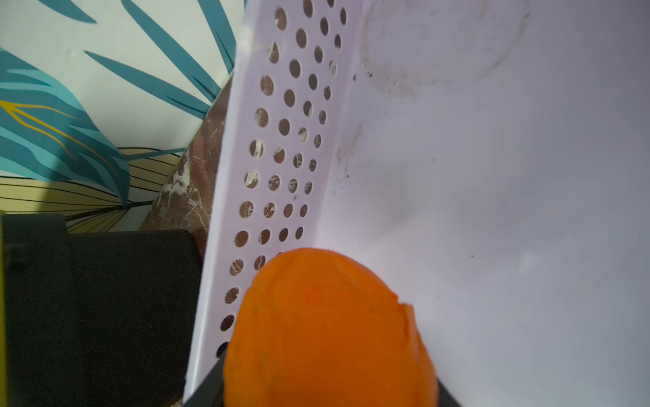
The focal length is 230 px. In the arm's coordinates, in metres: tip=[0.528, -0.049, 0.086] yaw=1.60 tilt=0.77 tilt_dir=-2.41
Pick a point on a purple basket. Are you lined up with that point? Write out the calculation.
Purple basket: at (281, 140)
Going straight down, the gripper lands at: (373, 292)
Error right in the image: about -0.032 m
Error up in the image: about 0.084 m
Image right, in the arm's axes = (cos(yaw), sin(yaw)) = (cos(1.60), sin(1.60)) = (-0.029, 1.000)
Image up, in the arm's axes = (-sin(yaw), cos(yaw)) = (-1.000, -0.029)
Move = error right * image right + error up * image up = -0.032 * (-0.029, 1.000) + 0.084 * (-1.000, -0.029) = (-0.083, -0.034) m
Target = tip + move = (0.528, -0.049) + (-0.083, -0.034) = (0.445, -0.083) m
Distance to move = sqrt((-0.083)^2 + (-0.034)^2) = 0.090 m
Lined up (within 0.02 m)? 0.090 >= 0.02, so no
